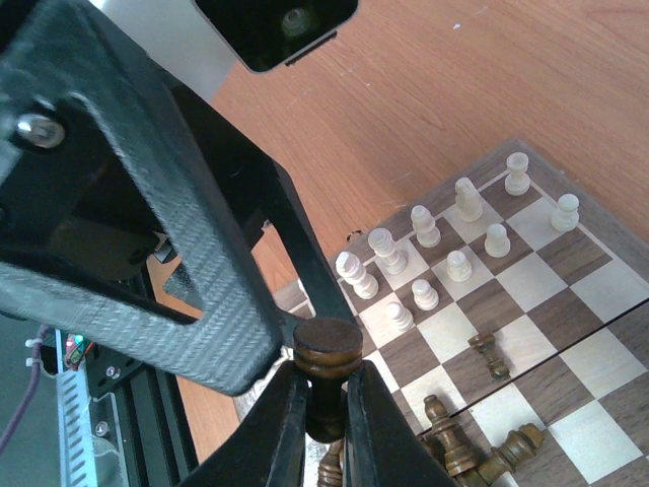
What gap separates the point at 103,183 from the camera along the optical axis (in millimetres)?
116

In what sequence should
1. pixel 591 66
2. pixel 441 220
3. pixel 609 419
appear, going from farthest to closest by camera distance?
1. pixel 591 66
2. pixel 441 220
3. pixel 609 419

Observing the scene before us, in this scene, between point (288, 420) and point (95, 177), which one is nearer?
point (288, 420)

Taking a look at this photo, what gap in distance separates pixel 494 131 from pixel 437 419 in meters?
0.24

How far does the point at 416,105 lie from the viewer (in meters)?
0.38

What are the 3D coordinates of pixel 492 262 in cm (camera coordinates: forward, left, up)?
(26.7, -11.4, -1.4)

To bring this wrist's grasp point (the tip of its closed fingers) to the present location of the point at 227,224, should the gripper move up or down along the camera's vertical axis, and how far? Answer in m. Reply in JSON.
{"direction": "up", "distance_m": 0.036}

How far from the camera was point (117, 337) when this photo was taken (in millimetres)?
78

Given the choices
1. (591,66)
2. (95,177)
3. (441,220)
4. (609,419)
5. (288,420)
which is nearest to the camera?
(288,420)

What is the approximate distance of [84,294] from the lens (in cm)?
7.8

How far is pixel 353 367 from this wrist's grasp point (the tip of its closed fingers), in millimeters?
15

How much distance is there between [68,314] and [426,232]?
0.23m

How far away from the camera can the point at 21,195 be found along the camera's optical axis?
0.273 feet

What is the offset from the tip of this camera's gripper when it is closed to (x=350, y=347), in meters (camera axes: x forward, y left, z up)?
(-0.014, -0.004, 0.011)

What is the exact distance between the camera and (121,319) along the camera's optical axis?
7.8 centimetres

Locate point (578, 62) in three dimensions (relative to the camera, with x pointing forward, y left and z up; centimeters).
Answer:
(33.5, -21.7, 15.3)

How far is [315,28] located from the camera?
0.13 m

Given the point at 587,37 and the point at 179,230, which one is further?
the point at 587,37

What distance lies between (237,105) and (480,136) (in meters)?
0.30

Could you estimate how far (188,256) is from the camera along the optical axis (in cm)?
7.5

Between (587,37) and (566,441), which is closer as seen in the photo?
(566,441)

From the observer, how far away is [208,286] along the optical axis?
74 mm

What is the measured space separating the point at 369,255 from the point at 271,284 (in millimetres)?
103

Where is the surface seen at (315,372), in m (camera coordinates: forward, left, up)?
(0.082, 0.002, -0.027)

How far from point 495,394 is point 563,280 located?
0.270 ft

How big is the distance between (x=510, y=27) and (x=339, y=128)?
0.19m

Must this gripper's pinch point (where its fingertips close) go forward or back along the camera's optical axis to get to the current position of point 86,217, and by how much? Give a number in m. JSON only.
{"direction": "forward", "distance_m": 0.018}
